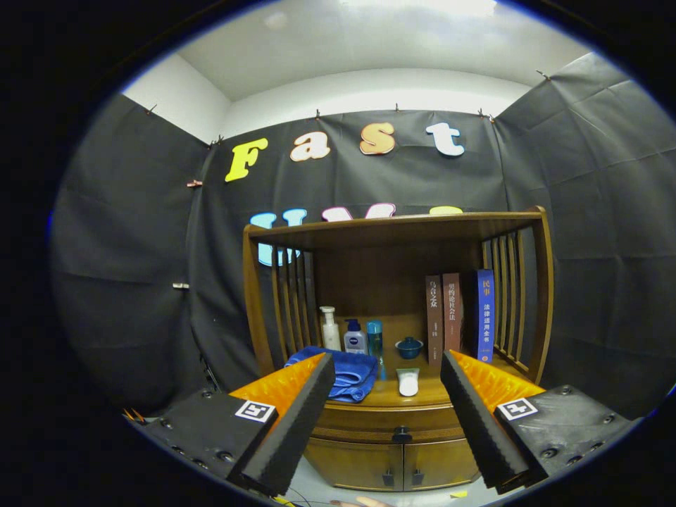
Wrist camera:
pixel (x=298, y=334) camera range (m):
0.575
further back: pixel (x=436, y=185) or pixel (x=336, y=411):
pixel (x=436, y=185)
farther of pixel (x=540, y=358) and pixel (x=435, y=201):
pixel (x=435, y=201)
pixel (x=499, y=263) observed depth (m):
0.487
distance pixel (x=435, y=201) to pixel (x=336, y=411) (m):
0.983
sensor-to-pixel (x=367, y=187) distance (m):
1.021
